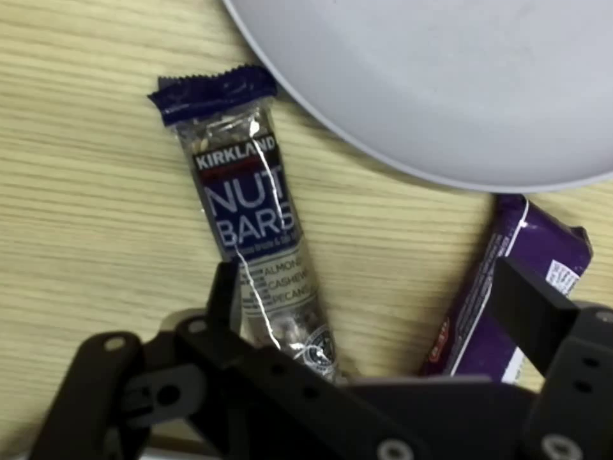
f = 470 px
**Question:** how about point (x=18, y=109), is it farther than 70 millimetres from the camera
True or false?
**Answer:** true

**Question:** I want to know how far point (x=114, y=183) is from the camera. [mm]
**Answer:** 183 millimetres

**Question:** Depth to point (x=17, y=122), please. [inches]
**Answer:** 6.8 inches

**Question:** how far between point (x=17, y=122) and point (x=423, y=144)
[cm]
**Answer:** 15.8 centimetres

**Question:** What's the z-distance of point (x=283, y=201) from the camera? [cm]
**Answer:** 17.8 centimetres

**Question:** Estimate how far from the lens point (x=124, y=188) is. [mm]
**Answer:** 184 millimetres

